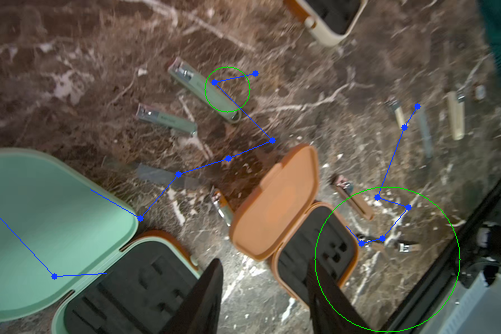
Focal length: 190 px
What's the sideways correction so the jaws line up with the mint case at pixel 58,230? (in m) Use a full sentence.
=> Seen from the wrist camera, the mint case at pixel 58,230 is offset from the fingertips by 0.149 metres left.
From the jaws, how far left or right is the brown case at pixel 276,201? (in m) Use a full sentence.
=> Lining my fingers up with the brown case at pixel 276,201 takes a sideways move of 0.011 metres right.
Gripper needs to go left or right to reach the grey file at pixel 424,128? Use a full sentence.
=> From the hand's current position, the grey file at pixel 424,128 is to the right.
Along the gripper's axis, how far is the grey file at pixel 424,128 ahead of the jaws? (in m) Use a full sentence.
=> The fingertips would draw level with the grey file at pixel 424,128 after a forward move of 0.263 metres.
